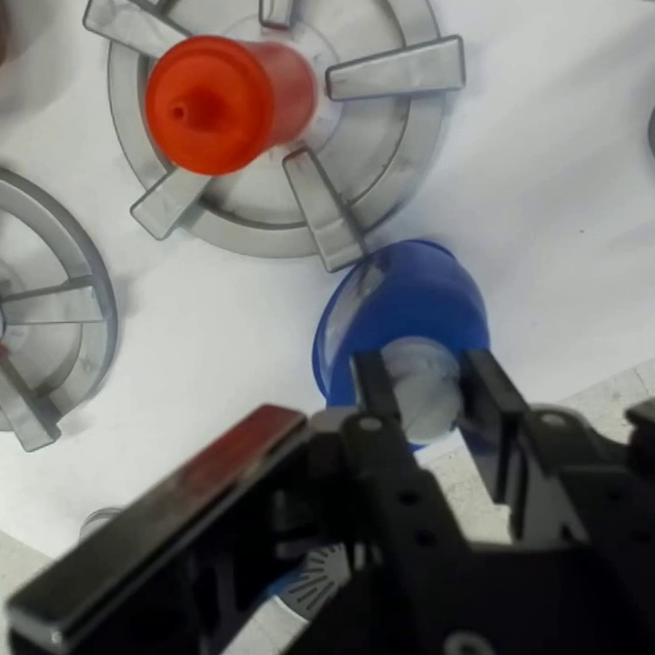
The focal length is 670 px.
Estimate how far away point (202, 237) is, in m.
0.277
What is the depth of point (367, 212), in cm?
26.7
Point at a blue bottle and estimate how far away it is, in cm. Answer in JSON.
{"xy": [407, 307], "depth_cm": 20.3}
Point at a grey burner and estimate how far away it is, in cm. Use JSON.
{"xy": [330, 185], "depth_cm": 25.1}
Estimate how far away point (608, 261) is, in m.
0.266
